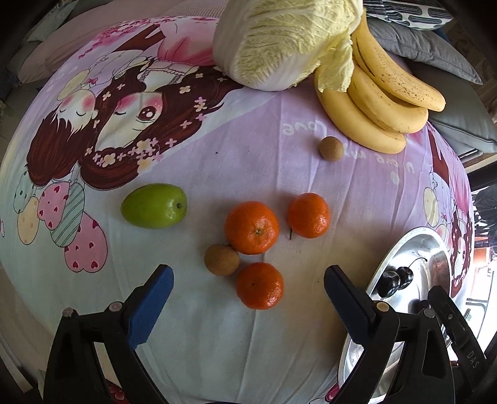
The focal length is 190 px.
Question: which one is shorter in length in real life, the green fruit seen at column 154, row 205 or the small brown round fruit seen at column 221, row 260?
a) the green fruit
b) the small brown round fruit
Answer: b)

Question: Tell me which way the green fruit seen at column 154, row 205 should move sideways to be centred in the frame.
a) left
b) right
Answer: b)

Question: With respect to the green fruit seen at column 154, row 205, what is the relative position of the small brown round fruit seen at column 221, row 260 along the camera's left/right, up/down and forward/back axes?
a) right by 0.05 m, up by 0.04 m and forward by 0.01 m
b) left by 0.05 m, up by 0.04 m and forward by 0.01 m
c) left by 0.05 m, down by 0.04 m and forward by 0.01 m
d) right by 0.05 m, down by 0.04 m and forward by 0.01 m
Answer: d)

